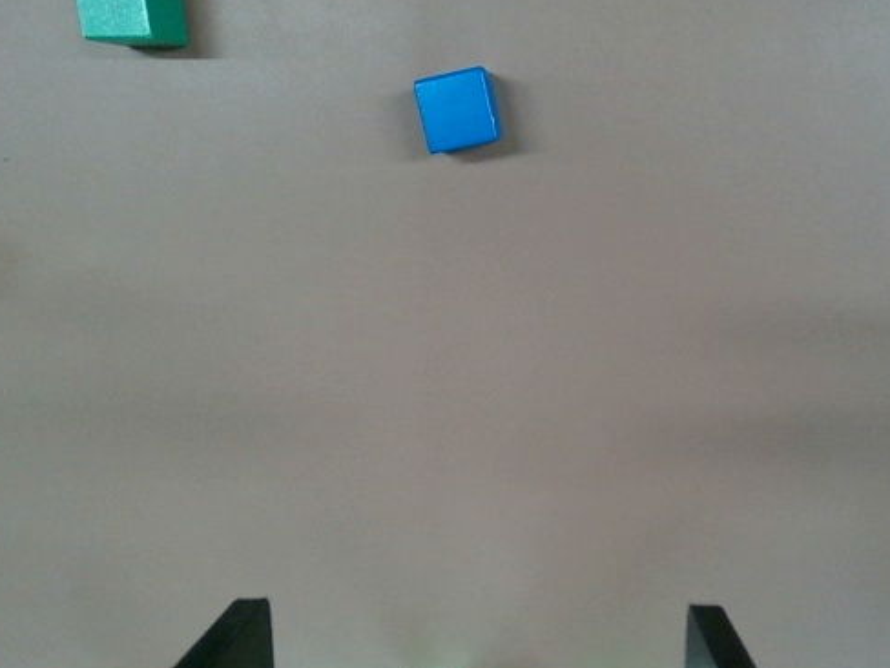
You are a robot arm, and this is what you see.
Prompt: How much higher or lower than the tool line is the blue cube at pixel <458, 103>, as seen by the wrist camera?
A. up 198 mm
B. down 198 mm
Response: A

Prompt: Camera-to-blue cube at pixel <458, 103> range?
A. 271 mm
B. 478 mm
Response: B

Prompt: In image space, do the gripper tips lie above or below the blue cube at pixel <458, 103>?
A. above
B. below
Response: B

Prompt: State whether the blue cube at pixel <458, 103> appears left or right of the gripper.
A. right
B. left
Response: B

